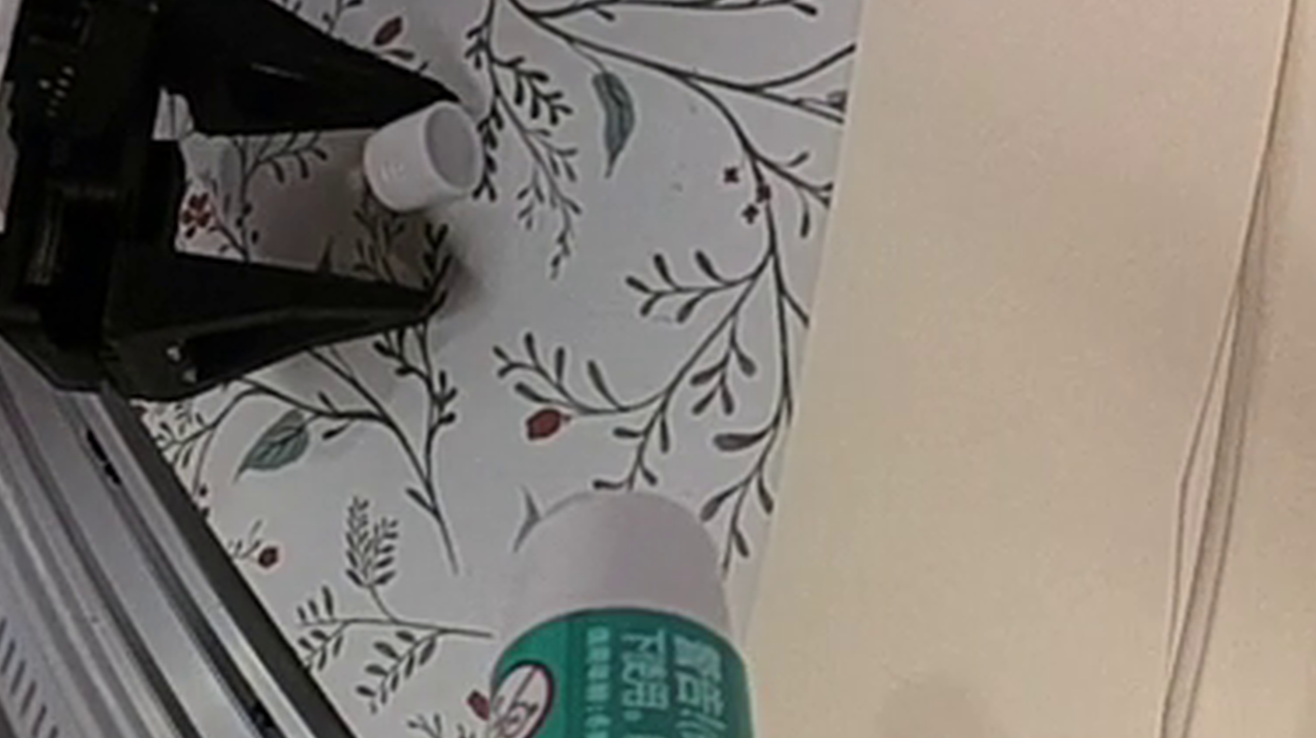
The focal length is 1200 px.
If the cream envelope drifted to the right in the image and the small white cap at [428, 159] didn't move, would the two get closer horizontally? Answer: No.
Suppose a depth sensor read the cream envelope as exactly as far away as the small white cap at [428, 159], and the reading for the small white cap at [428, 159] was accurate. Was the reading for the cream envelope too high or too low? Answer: Too high.
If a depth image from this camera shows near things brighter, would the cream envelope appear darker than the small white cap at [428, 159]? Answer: No.
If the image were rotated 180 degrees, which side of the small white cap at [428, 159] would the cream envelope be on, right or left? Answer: Left.
